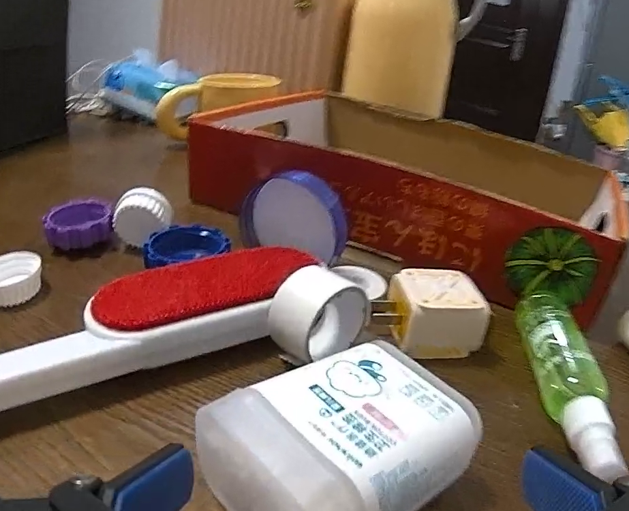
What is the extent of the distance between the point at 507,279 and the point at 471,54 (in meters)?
4.731

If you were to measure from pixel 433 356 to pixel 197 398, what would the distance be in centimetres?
12.2

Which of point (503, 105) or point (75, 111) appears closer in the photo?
point (75, 111)

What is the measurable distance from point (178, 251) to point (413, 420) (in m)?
0.214

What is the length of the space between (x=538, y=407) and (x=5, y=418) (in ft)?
0.839

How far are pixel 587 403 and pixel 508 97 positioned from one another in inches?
187.12

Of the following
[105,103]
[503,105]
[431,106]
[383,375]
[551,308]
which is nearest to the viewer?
[383,375]

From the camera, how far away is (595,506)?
0.265ft

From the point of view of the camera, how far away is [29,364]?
189mm

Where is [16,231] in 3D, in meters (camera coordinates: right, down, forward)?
(-0.237, -0.027, 0.353)

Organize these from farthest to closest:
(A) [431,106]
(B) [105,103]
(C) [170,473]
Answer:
(B) [105,103] → (A) [431,106] → (C) [170,473]

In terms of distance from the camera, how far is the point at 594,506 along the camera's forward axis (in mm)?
81

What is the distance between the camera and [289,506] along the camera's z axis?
131mm

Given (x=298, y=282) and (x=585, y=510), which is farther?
(x=298, y=282)

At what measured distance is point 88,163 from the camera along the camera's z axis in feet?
1.653

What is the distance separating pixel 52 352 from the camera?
199 millimetres

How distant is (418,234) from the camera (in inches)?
12.75

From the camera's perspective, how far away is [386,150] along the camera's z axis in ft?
1.820

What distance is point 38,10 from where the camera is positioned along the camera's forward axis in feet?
1.690

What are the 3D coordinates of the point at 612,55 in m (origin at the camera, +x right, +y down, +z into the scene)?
(1.704, -1.258, 2.462)

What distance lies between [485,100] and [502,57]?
0.461 meters

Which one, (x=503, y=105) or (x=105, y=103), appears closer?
(x=105, y=103)

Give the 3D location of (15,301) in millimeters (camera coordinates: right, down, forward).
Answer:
(-179, 21, 265)
